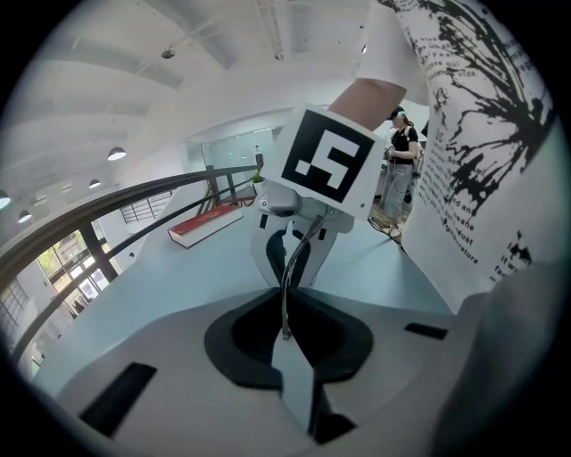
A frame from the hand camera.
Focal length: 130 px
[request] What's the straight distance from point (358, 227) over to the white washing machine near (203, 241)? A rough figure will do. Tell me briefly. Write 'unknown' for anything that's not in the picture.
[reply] unknown
[request] Camera distance of the red book near (206, 225)? A rough figure will do. Use a full sentence. Write 'unknown' for anything that's not in the picture.
[reply] In camera coordinates, the red book near (206, 225) has a depth of 17 inches.
